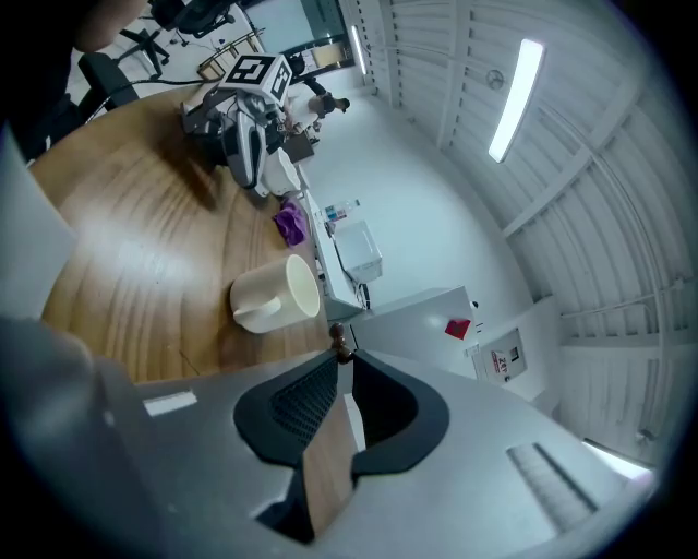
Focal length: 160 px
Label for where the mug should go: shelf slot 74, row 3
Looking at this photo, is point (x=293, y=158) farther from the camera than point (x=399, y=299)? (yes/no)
Yes
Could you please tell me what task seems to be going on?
Handling cups on a table
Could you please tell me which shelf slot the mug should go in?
Slot 74
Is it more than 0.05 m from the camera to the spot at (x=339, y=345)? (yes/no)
Yes
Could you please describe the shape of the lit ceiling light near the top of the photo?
It is a long, narrow rectangle.
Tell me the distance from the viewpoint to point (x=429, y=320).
1.01 m
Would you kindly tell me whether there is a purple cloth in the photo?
Yes, there is.
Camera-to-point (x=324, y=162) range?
2.34 m
